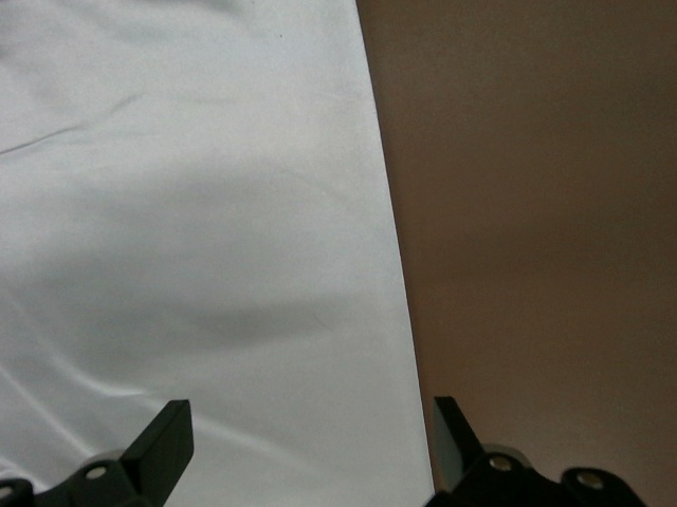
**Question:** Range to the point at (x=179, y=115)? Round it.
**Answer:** 27 cm

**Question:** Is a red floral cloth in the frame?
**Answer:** no

